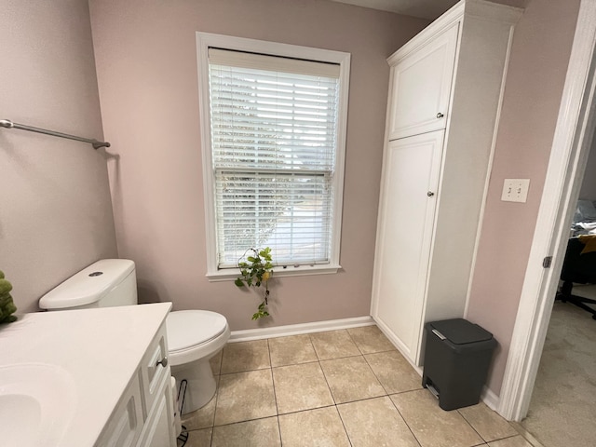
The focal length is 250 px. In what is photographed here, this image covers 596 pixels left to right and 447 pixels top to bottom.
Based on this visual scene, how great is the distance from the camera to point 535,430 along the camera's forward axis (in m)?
1.31

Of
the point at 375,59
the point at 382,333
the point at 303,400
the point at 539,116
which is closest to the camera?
the point at 539,116

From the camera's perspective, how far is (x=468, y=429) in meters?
1.31

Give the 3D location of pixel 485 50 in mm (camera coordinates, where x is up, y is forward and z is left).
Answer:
(876, 1276, -951)

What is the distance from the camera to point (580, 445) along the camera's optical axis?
1240 millimetres

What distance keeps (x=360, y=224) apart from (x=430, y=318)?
0.79m

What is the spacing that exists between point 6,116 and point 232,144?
1002mm

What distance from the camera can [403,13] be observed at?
1.75m

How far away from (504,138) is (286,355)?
1899 millimetres

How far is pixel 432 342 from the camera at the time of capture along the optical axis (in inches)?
57.1

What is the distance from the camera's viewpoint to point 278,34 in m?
1.62

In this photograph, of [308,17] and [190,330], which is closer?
[190,330]

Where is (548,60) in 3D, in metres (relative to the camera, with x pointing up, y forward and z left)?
(0.74, 1.14, -1.13)

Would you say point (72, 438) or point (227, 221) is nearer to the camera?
point (72, 438)

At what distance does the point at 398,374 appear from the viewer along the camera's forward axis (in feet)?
5.47

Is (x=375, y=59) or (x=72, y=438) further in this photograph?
(x=375, y=59)

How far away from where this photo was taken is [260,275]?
5.98 ft

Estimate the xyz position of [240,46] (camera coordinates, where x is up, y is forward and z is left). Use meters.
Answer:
(1.11, 1.58, 0.36)

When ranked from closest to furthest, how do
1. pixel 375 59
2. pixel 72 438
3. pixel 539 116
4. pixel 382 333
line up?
1. pixel 72 438
2. pixel 539 116
3. pixel 375 59
4. pixel 382 333

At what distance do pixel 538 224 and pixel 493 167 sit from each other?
0.39 m

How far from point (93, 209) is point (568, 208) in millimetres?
2381

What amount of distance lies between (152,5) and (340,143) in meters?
1.39

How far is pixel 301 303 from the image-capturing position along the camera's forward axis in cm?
202
